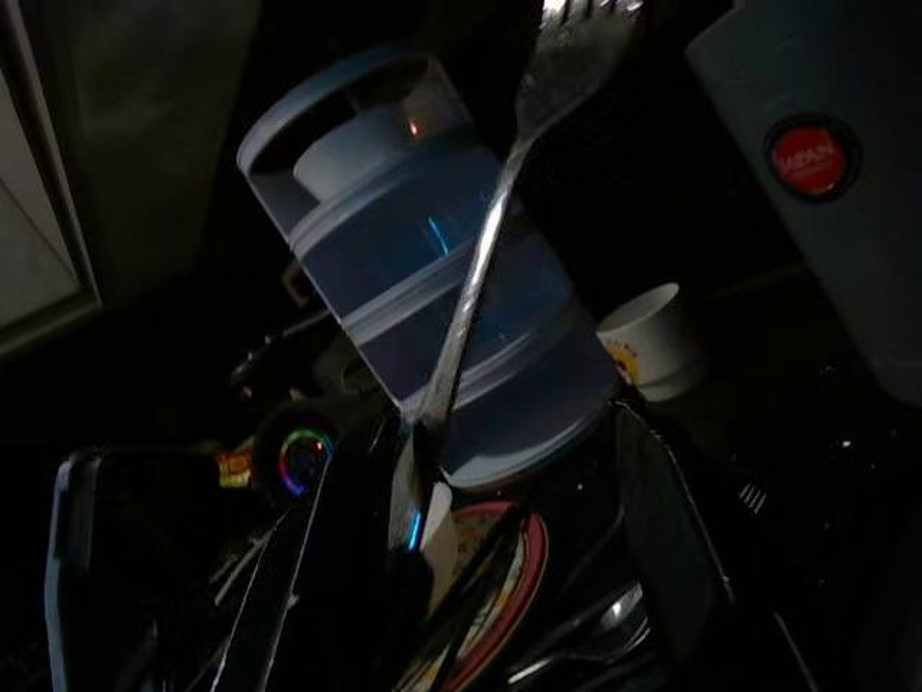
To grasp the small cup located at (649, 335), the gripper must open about 7.1 cm.
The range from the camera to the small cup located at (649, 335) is 49.3 cm.
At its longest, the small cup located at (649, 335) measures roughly 10.0 cm.
